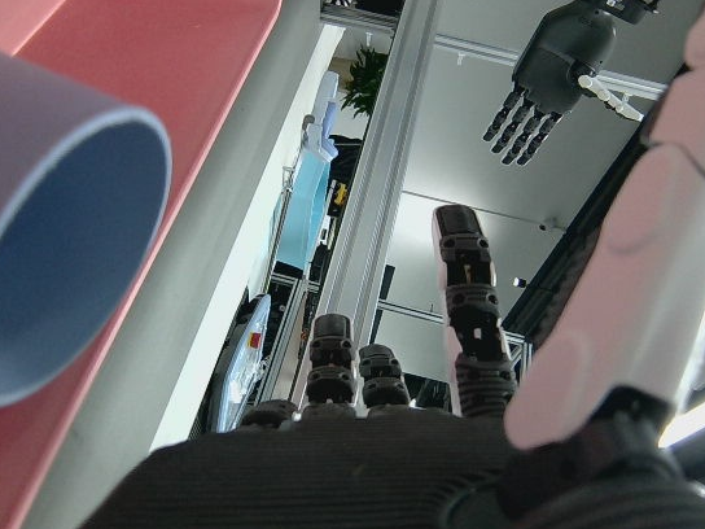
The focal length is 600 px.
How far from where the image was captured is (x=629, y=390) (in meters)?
0.070

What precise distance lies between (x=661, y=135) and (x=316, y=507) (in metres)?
0.065

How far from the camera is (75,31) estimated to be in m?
0.297

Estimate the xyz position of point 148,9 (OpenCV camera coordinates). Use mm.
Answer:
(-109, -136, 318)

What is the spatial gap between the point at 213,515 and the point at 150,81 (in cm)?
26.2

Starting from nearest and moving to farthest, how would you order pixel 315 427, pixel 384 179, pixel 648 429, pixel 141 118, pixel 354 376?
1. pixel 648 429
2. pixel 315 427
3. pixel 141 118
4. pixel 354 376
5. pixel 384 179

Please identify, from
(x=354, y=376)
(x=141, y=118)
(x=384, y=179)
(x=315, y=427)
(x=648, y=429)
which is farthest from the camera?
(x=384, y=179)

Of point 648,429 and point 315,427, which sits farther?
point 315,427

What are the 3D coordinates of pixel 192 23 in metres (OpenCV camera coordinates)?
(-0.086, -0.130, 0.323)

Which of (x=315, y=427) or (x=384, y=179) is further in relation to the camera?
(x=384, y=179)

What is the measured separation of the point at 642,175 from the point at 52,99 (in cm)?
12.3

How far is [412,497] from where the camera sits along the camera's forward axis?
0.080 metres

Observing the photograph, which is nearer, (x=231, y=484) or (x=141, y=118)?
(x=231, y=484)

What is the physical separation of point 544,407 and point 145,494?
5.5cm

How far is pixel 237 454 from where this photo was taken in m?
0.090

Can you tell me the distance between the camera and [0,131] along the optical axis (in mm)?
126

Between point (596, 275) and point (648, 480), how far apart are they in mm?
25

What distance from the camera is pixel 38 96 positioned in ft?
0.440

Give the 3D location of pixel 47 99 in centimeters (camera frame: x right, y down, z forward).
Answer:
(-6.9, -3.7, 13.4)

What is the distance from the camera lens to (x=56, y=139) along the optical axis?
127 millimetres

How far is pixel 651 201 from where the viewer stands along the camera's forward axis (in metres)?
0.074

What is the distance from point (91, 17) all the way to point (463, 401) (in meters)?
0.267

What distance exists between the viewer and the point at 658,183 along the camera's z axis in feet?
0.242
